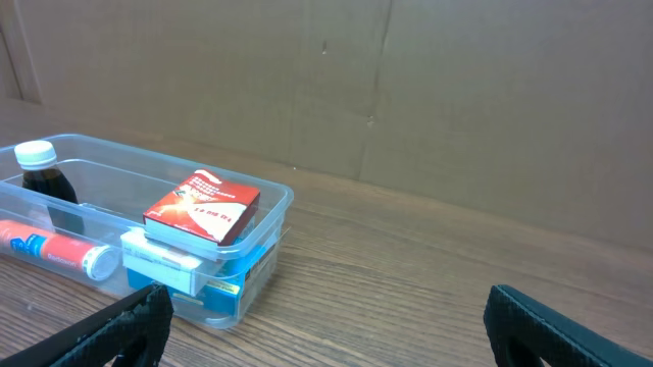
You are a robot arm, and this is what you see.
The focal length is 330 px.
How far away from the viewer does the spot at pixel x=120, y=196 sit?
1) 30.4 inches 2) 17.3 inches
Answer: 2
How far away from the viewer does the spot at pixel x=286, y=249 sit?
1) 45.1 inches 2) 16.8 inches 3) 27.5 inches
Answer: 2
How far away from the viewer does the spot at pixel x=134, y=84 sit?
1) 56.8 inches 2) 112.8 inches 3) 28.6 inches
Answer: 3
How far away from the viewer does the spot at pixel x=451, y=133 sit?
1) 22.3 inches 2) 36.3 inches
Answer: 1
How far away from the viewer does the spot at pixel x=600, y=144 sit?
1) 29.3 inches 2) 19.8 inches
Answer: 2
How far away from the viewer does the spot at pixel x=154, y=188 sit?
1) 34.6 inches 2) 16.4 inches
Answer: 2
